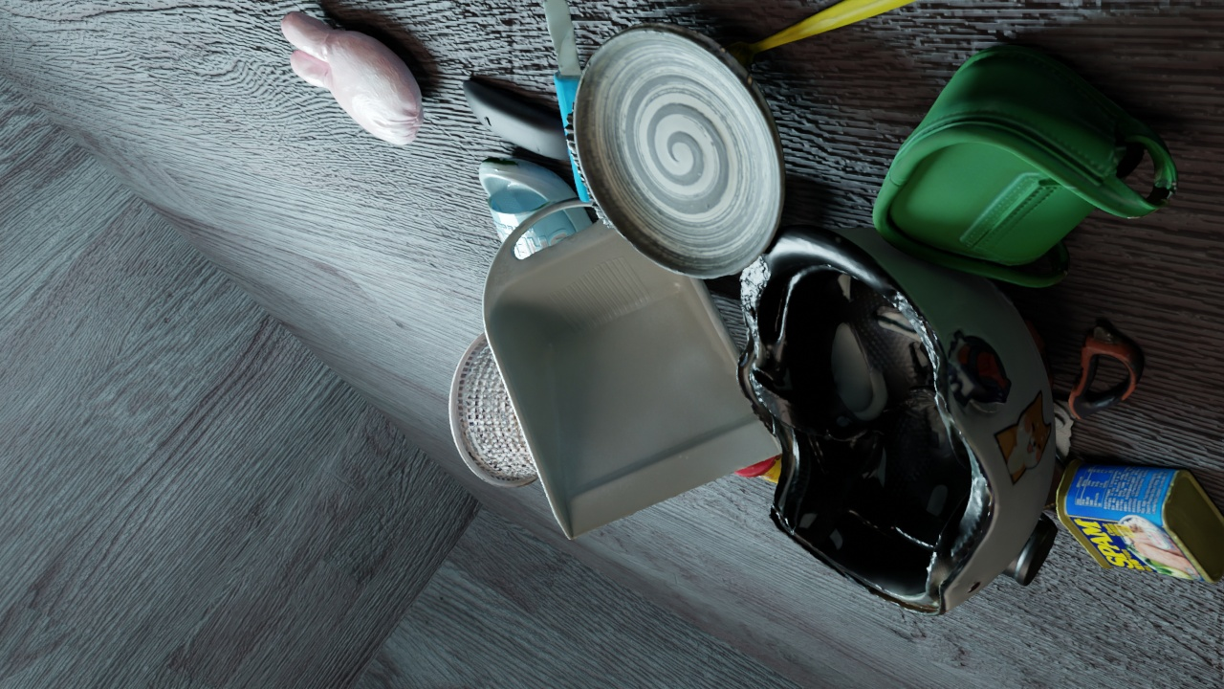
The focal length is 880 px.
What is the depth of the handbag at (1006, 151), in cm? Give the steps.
Opposite edges: (963, 63), (1158, 209)
Actual size ≈ 13.1 cm
Size in pixels = √((1158 − 963)² + (209 − 63)²) = 244 px
Depth = focal length × actual size ÷ size in pixels = 880 × 13.1 ÷ 244 = 47.2 cm
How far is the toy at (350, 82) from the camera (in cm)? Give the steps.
Opposite edges: (285, 15), (421, 125)
Actual size ≈ 16.9 cm
Size in pixels = √((421 − 285)² + (125 − 15)²) = 175 px
Depth = focal length × actual size ÷ size in pixels = 880 × 16.9 ÷ 175 = 85.0 cm
